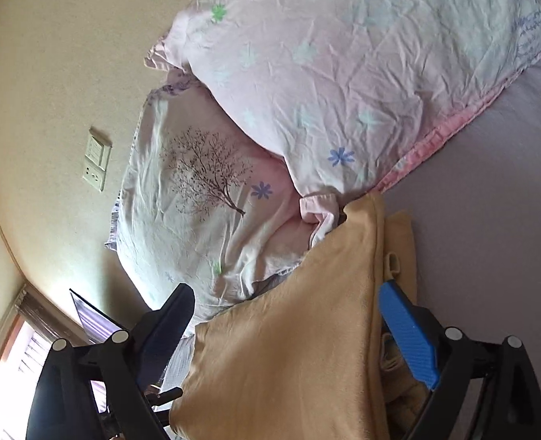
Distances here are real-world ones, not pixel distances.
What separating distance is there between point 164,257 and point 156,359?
34.7 cm

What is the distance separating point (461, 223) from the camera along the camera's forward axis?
142mm

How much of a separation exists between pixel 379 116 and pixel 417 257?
12.5 centimetres

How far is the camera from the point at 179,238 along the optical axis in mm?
362

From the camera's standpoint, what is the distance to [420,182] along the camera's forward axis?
0.207 m

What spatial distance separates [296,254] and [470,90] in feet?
0.924

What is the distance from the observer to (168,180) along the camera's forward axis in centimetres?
33.0

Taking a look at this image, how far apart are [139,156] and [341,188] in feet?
1.000

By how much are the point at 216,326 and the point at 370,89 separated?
0.415 m

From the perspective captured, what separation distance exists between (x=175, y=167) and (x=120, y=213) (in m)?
0.198

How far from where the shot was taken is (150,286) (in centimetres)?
46.0

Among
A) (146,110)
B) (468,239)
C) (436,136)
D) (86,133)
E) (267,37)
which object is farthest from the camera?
(86,133)

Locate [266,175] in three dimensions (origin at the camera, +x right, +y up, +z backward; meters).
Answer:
(-0.006, 0.058, -0.317)

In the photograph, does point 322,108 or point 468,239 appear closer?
point 468,239

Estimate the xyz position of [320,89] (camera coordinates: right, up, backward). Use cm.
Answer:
(4.2, 11.2, -18.7)

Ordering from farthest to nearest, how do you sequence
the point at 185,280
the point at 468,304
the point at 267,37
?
the point at 185,280
the point at 267,37
the point at 468,304

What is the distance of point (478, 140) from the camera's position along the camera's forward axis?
154 millimetres

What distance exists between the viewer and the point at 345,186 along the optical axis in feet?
0.837

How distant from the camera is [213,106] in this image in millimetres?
310

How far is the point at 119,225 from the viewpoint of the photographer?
1.494ft

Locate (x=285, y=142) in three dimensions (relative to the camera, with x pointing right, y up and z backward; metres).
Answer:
(0.014, 0.078, -0.239)

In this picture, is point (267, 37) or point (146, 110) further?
point (146, 110)
